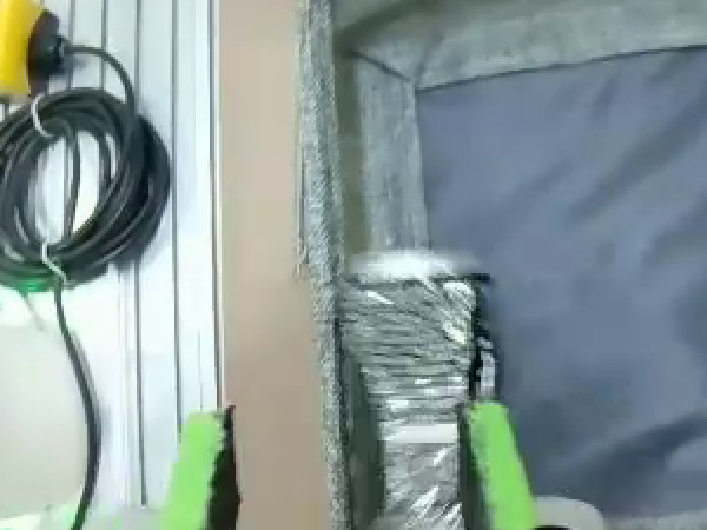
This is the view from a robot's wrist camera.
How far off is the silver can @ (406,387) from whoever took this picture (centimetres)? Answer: 35.5
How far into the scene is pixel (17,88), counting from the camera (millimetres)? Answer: 580
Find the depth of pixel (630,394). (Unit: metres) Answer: 0.353
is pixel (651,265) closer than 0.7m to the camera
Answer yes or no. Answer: Yes.
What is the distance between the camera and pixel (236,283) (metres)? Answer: 0.408
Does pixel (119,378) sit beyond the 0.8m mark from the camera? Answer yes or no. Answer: No.
